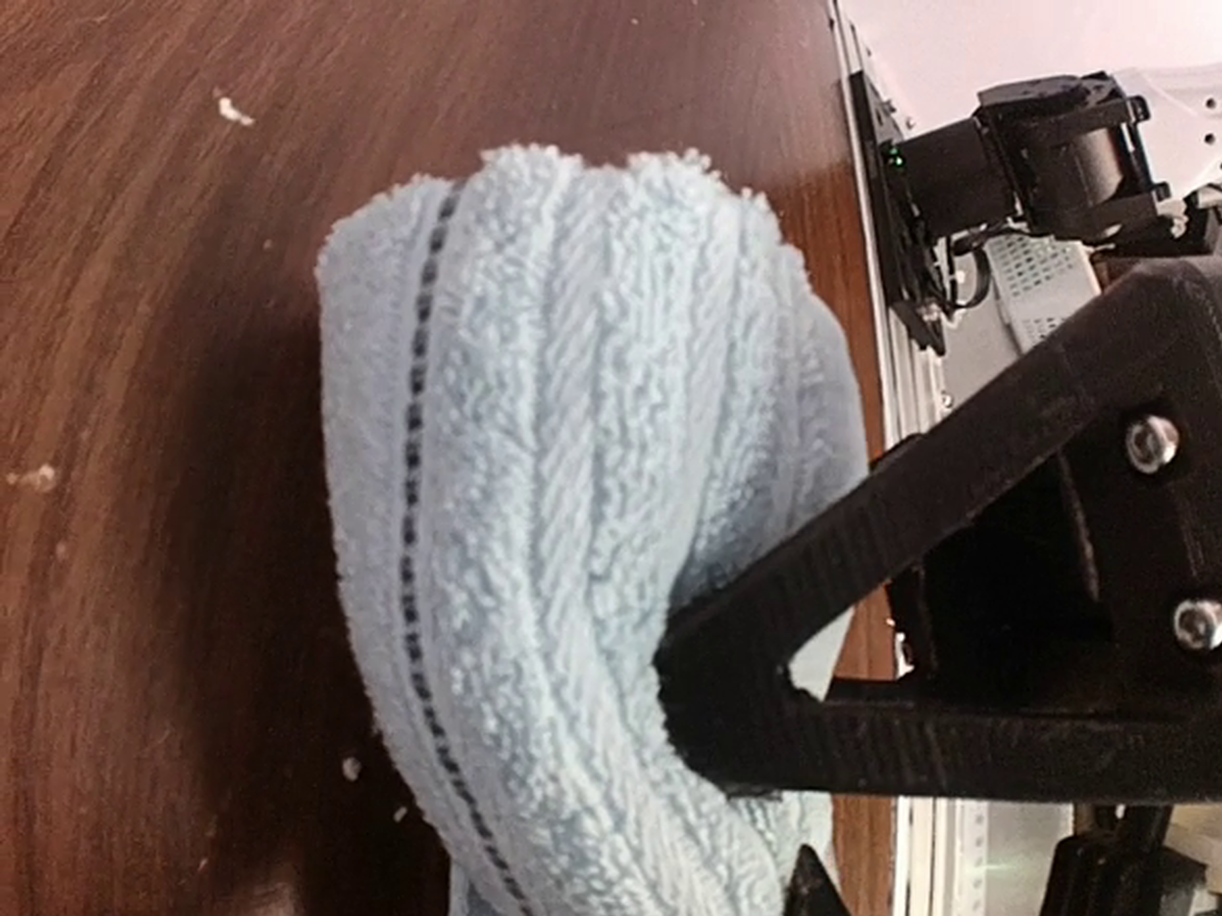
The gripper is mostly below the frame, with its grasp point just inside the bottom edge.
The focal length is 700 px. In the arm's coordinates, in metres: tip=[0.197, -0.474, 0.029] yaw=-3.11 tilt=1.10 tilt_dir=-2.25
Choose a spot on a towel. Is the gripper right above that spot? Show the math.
Towel: pixel (590, 386)
Where the gripper would land: (567, 861)
Offset right in the picture ≈ -0.044 m (measured parallel to the ground, though from here the point appears right of the landing spot)
Offset up in the picture ≈ 0.053 m
Picture right, in the arm's axes = (cos(yaw), sin(yaw)) = (cos(-3.11), sin(-3.11)) = (-1.000, -0.032)
Picture up, in the arm's axes = (-sin(yaw), cos(yaw)) = (0.032, -1.000)
Move = offset right · picture right + offset up · picture up = -0.044 · (-1.000, -0.032) + 0.053 · (0.032, -1.000) = (0.046, -0.052) m
New position = tip + move = (0.197, -0.474) + (0.046, -0.052) = (0.243, -0.526) m
Distance to move = √(0.046² + (-0.052)²) = 0.069 m
Lined up (within 0.02 m)? 0.069 ≥ 0.02, so no
